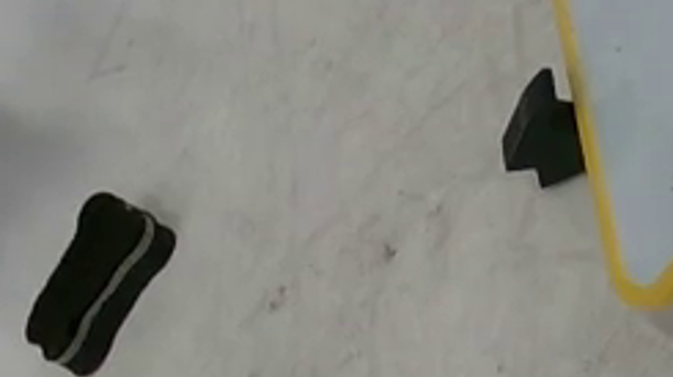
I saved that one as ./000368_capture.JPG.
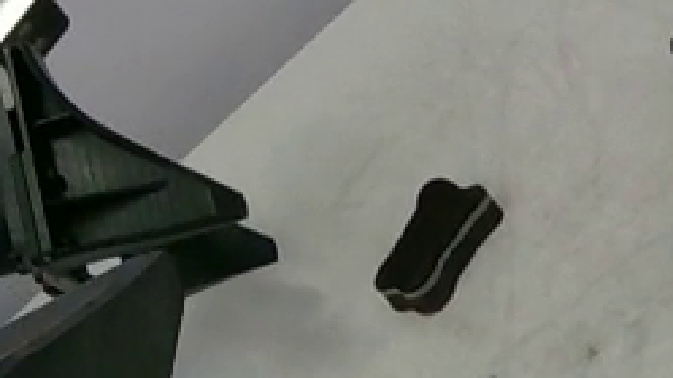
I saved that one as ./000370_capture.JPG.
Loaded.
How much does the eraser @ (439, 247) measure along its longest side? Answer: ~73 mm
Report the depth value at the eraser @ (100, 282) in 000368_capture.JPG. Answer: ~429 mm
